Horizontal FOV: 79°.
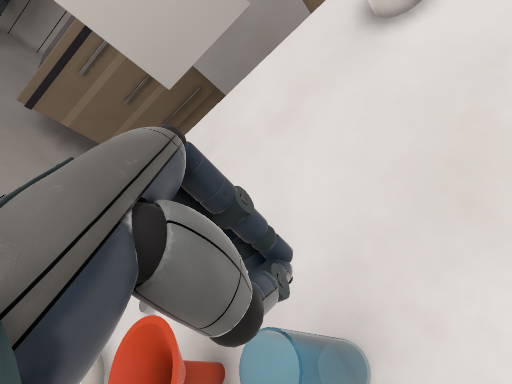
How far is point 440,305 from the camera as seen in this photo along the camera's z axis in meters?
0.309

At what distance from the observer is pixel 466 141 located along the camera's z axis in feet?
1.168

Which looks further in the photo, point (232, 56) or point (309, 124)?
point (232, 56)

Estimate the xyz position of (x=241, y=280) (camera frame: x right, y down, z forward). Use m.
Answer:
(-0.005, 0.028, 0.098)

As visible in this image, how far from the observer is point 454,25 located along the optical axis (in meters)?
0.425

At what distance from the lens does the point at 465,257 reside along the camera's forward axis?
0.312m

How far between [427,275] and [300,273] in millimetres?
152

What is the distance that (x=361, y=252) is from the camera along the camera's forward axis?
37.9 cm

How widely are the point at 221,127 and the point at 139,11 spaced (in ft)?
1.630

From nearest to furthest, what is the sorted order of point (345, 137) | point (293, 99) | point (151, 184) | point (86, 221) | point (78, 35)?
point (86, 221) → point (151, 184) → point (345, 137) → point (293, 99) → point (78, 35)

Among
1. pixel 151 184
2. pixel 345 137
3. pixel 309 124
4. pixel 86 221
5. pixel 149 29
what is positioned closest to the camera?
pixel 86 221

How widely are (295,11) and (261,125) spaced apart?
1.292 metres

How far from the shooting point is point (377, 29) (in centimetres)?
51.0

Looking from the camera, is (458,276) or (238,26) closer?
(458,276)

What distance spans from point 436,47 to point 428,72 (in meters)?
0.041

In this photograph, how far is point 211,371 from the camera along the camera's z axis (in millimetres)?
411

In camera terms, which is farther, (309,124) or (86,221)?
(309,124)

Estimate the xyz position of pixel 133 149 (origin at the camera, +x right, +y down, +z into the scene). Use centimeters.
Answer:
(-3.7, -1.3, 9.6)

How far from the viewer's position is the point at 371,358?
328 millimetres

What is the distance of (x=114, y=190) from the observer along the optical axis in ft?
0.254

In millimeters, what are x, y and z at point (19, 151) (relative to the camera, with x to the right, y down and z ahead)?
(-1222, -209, 1617)

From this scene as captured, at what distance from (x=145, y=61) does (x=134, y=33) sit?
86 mm
